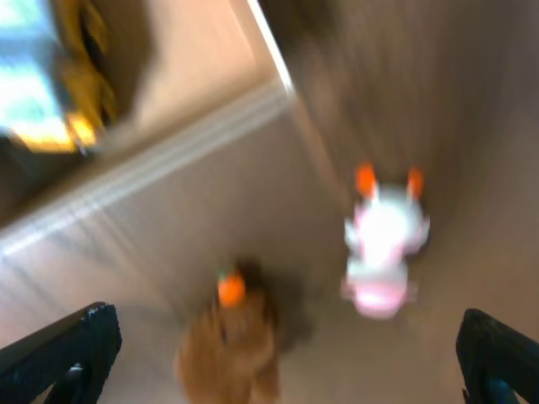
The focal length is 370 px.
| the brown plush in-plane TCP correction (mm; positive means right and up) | [-46, -161] |
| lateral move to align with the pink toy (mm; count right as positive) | 82 |
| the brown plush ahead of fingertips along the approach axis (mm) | 131 |
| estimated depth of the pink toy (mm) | 289 |
